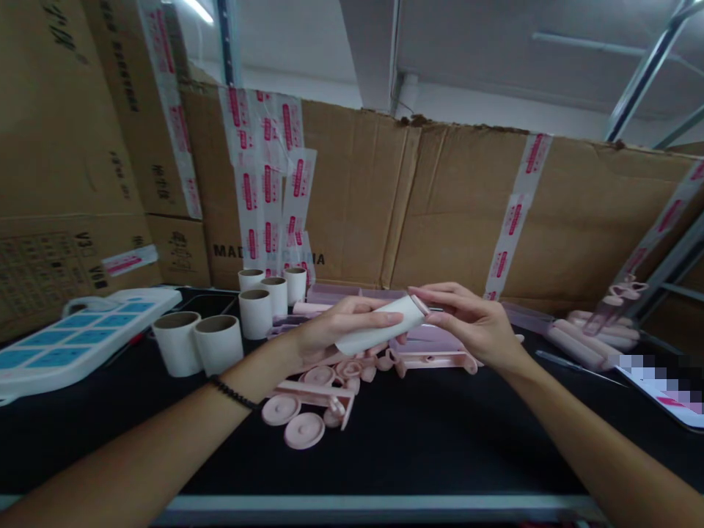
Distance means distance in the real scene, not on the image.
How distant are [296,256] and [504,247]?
0.46 metres

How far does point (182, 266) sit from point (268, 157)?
358mm

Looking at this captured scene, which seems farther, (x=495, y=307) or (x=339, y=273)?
(x=339, y=273)

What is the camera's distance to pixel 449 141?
40.8 centimetres

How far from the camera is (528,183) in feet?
1.39

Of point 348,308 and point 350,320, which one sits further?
point 348,308

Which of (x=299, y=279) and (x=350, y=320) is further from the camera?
(x=299, y=279)

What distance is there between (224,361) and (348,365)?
154 mm

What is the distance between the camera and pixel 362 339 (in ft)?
0.80

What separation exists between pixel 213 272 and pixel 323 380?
1.395ft

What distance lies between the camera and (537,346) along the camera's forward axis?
1.404 ft

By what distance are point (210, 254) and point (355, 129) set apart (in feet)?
1.43

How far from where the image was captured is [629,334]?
1.278 ft

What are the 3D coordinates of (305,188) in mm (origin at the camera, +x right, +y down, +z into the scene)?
(-84, -188, 473)

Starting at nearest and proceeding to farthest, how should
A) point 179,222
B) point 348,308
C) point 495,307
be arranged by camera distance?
point 495,307, point 348,308, point 179,222

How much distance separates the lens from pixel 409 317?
0.23 m

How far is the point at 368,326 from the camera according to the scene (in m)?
0.23

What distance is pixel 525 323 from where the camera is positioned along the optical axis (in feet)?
1.56

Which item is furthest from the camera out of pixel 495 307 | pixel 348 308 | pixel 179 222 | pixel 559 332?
pixel 179 222

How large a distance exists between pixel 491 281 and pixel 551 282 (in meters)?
0.16

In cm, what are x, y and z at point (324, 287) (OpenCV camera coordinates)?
(-6.1, 7.1, 56.8)

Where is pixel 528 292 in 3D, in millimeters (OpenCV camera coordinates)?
(446, 96, 541)

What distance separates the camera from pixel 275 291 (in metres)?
0.45
